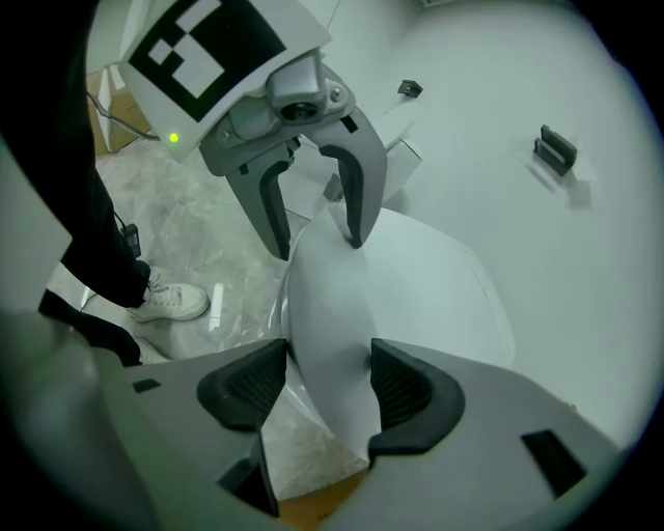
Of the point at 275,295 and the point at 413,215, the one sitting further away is the point at 413,215.
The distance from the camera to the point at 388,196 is 76.0 cm.
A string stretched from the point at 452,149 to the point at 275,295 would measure 113.0 cm.
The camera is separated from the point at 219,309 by 45.7 cm.
